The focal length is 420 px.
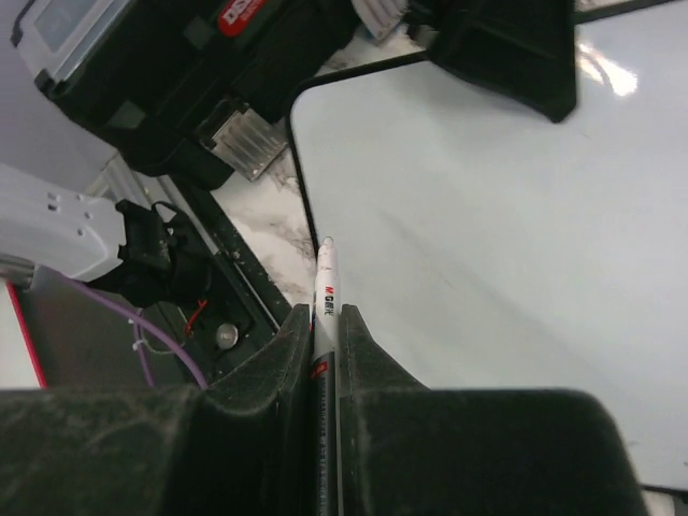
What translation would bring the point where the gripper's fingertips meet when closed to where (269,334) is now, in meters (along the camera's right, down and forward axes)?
(-0.078, 0.061, 0.309)

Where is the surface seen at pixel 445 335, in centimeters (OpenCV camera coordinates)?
(6.8, 5.2, 29.3)

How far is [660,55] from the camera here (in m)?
0.198

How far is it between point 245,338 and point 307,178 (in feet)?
0.809

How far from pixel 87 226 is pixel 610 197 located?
37.8cm

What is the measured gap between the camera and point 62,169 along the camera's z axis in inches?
24.36

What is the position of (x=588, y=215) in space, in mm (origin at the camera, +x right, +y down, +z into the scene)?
(135, -25, 234)

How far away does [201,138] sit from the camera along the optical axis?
17.56 inches

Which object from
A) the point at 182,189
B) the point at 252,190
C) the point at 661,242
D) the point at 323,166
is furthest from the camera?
the point at 182,189

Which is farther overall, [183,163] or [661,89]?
[183,163]

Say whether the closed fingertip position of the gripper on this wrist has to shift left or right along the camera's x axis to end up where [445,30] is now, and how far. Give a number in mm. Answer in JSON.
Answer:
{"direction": "right", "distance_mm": 48}

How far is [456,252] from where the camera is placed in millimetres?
268

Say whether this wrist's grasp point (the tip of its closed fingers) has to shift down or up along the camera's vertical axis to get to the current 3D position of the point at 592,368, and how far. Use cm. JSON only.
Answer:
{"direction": "down", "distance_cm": 4.8}

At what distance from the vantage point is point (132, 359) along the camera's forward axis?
20.83 inches

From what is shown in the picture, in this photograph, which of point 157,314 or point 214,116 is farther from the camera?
point 157,314

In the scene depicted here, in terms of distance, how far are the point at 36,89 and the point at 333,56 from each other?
379mm

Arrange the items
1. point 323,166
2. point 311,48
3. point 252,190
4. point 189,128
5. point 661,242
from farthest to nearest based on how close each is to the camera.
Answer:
point 252,190 > point 311,48 > point 189,128 > point 323,166 > point 661,242

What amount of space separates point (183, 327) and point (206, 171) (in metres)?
0.188

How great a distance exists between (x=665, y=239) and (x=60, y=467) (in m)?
0.273

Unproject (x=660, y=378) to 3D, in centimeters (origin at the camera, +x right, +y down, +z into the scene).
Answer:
(18.7, 7.1, 24.9)

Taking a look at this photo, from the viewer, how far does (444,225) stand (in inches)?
10.43

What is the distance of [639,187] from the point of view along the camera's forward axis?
220 mm

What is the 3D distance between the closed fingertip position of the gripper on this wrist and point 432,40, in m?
0.127

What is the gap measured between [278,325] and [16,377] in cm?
42.8

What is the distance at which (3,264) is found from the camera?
634 millimetres

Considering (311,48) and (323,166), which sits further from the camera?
(311,48)

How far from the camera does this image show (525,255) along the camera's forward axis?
0.832ft
